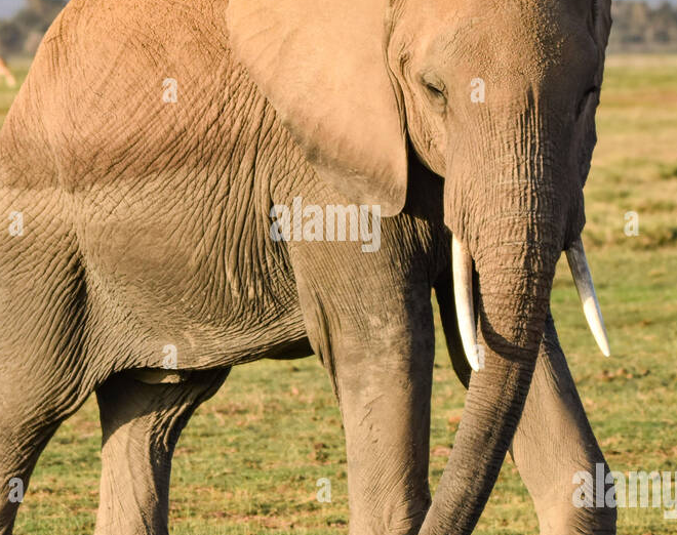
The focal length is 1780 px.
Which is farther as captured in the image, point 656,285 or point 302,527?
point 656,285

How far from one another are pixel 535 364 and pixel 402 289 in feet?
1.80

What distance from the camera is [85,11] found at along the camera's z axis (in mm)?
7000

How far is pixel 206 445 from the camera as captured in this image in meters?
11.0

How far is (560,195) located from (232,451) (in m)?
5.47

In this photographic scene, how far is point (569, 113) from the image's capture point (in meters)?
5.74

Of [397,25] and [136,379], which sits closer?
[397,25]

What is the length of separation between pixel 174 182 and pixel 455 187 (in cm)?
142

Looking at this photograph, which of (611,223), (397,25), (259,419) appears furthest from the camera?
(611,223)

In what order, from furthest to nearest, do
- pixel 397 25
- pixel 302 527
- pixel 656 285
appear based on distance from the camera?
pixel 656 285
pixel 302 527
pixel 397 25

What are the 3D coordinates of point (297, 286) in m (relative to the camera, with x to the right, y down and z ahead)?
(-0.15, 0.07, 6.53)

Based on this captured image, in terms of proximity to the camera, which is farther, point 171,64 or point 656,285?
point 656,285

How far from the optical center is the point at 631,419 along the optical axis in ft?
37.4

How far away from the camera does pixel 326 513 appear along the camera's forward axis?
375 inches

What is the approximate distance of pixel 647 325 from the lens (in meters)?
14.8

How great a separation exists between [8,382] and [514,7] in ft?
8.90

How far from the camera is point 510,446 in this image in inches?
247

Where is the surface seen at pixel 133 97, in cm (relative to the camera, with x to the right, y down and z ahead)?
(-78, -64, 676)

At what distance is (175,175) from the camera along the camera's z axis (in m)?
6.77

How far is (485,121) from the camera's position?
223 inches

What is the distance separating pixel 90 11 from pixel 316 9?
1.08 meters

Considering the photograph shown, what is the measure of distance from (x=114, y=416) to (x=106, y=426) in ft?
0.19

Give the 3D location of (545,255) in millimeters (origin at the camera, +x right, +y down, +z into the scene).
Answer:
(653, -37, 5638)
